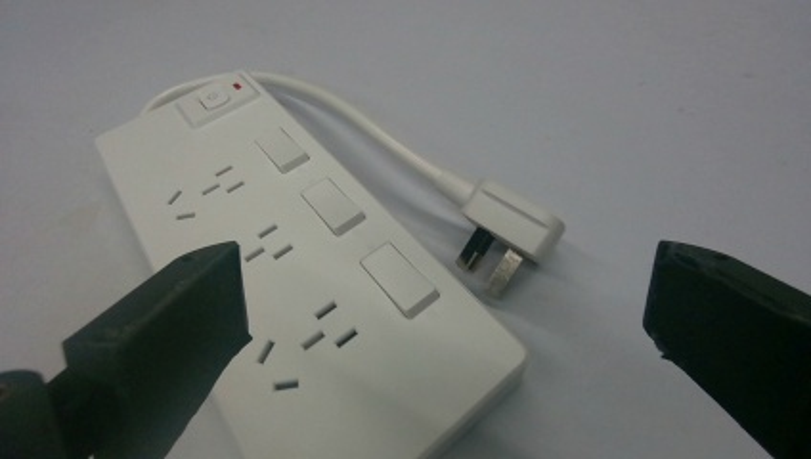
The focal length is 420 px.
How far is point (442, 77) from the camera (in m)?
0.254
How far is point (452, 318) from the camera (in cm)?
13.6
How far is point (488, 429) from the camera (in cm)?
13.9
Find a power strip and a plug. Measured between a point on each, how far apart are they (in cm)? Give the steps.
Power strip: pixel (379, 358), depth ≈ 13.1 cm
Plug: pixel (511, 220), depth ≈ 14.7 cm
Difference across the image ≈ 6.3 cm
Depth difference = 14.7 - 13.1 = 1.6 cm
Straight-line distance = √(difference across the image² + depth difference²) = √(6.3² + 1.6²) = 6.5 cm
